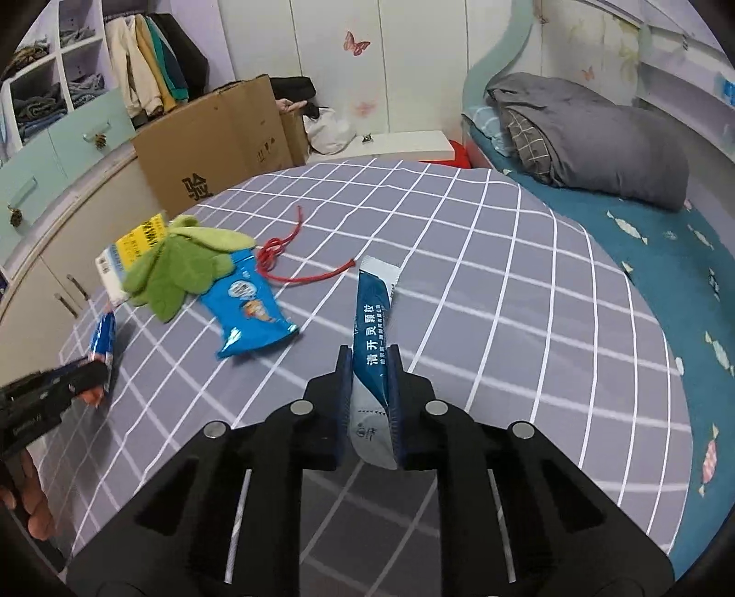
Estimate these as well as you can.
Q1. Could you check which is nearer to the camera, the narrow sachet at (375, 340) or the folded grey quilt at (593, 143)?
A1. narrow sachet

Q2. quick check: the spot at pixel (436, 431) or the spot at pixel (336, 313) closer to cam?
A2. spot at pixel (436, 431)

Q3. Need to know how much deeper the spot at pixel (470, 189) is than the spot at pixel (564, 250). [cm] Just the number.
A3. 6.7

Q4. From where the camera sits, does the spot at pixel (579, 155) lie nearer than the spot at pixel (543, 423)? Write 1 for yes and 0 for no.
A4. 0

